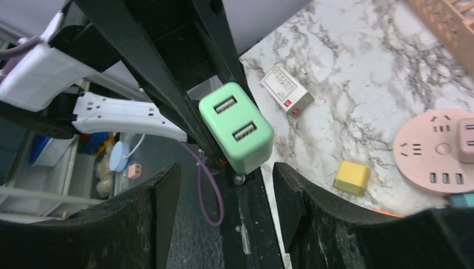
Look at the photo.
### Does steering the gripper right carry it toward the round pink socket hub at (x=430, y=148)? Yes or no?
yes

### If the yellow plug at (x=352, y=174) were slid to the teal plug at (x=241, y=129), which way would it move in the image, down or up?
up

### gripper needs to avoid the yellow plug at (x=352, y=174) — move left or right?
left

### hey, in this photo is the yellow plug at (x=352, y=174) on the left or right side of the teal plug at (x=241, y=129)?
right

### Along the camera's depth axis, is the teal plug at (x=241, y=129) closer or farther than the yellow plug at (x=352, y=174)?
closer

### Imagine the robot picked up the round pink socket hub at (x=430, y=148) and placed it at the teal plug at (x=241, y=129). Would it have moved the object closer to the camera or farther from the camera?
closer

